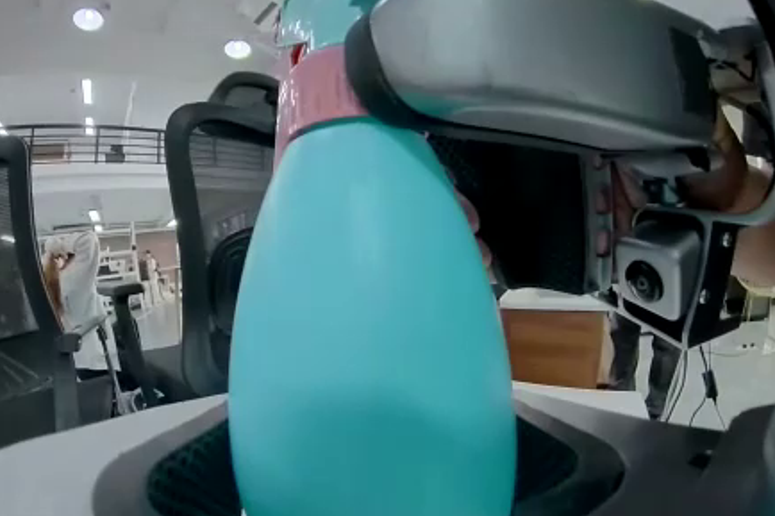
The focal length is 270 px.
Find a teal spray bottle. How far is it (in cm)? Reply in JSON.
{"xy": [374, 415], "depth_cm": 5.9}
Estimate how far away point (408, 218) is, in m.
0.069
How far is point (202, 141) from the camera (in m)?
0.431
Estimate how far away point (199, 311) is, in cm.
49.6
